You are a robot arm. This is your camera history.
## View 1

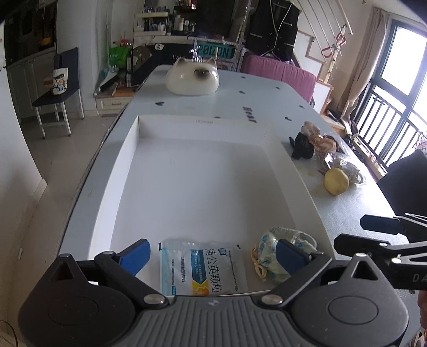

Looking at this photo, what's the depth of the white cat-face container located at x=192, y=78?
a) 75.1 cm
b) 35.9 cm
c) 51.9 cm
c) 51.9 cm
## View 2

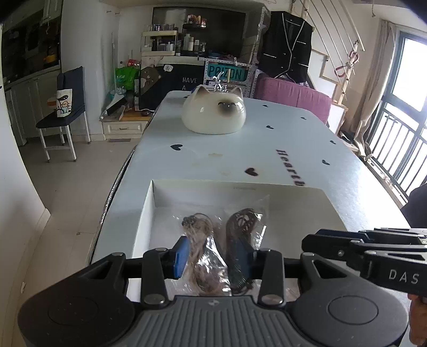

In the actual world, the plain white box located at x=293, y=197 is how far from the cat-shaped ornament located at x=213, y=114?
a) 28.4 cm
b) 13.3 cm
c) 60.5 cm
a) 28.4 cm
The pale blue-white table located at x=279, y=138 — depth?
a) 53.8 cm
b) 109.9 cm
a) 53.8 cm
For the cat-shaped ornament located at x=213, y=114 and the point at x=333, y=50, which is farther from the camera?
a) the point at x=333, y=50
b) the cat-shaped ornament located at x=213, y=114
a) the point at x=333, y=50
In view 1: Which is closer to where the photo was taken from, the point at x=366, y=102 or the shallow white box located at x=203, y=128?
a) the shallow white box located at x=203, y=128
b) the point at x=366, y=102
a) the shallow white box located at x=203, y=128
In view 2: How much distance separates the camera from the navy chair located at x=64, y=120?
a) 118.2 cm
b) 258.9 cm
a) 118.2 cm
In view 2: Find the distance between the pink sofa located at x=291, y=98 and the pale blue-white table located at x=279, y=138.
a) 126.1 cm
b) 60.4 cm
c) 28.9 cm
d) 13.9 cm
a) 126.1 cm
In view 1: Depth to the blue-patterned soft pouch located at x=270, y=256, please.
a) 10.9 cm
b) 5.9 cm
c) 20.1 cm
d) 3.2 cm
c) 20.1 cm
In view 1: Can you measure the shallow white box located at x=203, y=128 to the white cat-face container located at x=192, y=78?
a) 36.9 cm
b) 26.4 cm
b) 26.4 cm
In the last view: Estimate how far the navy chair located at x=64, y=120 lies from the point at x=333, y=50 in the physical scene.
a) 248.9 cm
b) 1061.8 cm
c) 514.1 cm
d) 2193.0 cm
a) 248.9 cm
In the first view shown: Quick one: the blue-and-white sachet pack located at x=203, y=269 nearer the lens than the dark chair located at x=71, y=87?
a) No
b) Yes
b) Yes
